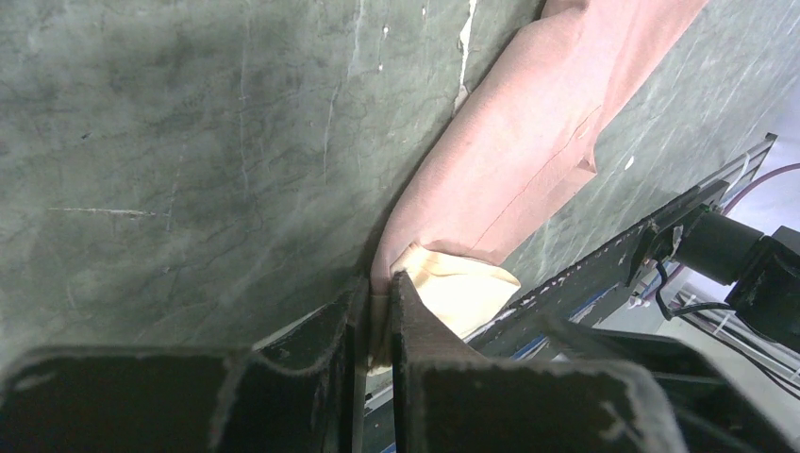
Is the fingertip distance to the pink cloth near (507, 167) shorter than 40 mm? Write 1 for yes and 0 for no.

0

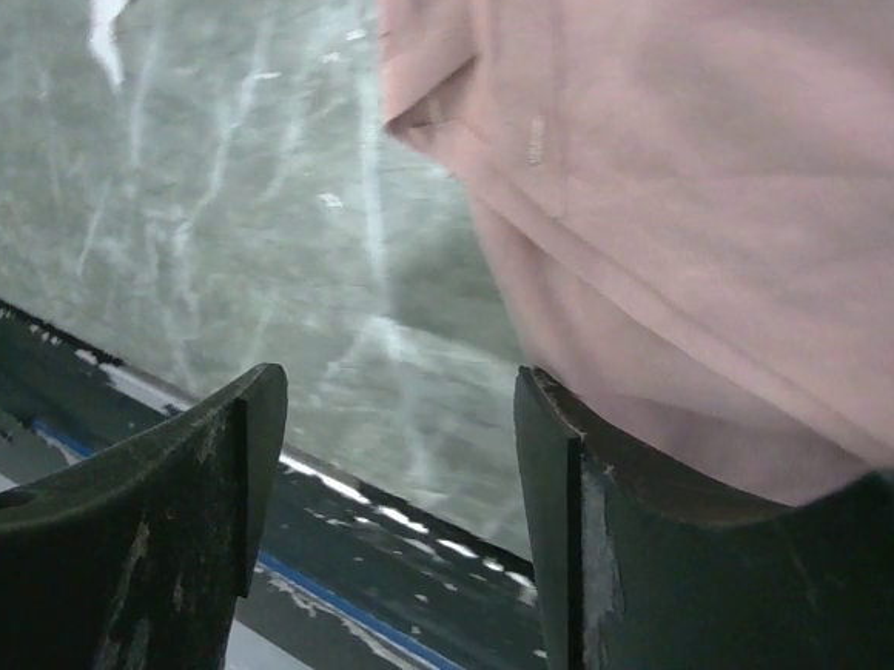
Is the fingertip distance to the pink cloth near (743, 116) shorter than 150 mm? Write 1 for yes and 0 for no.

1

